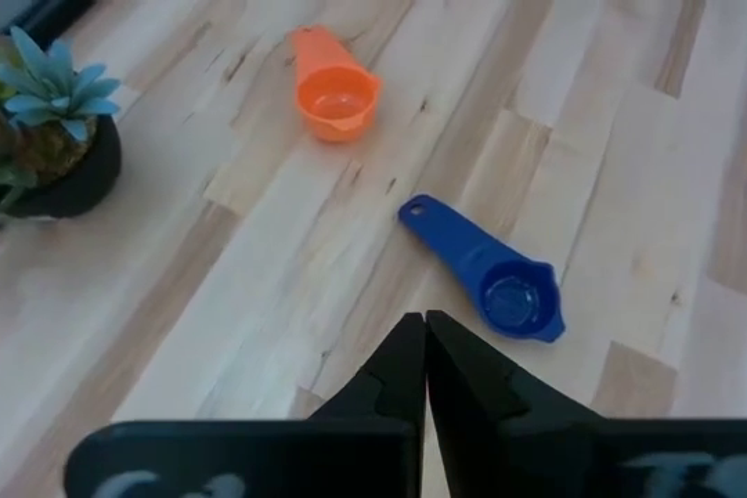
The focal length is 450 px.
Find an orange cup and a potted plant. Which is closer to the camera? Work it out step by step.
Orange cup: at (339, 89), depth ≈ 34.8 cm
Potted plant: at (28, 154), depth ≈ 23.4 cm
Compare the depths: 23.4 < 34.8
Answer: potted plant
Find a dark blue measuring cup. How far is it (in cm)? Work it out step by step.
Position in the image: (508, 282)
Endpoints: (418, 237), (562, 320)
Apparent size = sqrt((562 - 418)^2 + (320 - 237)^2) = 166 px
Actual size ≈ 10.7 cm
Distance from the camera = focal length * actual size / apparent size = 450 * 10.7 / 166 = 29.0 cm
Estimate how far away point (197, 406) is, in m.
0.274
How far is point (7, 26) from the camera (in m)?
0.353
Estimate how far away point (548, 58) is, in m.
0.392
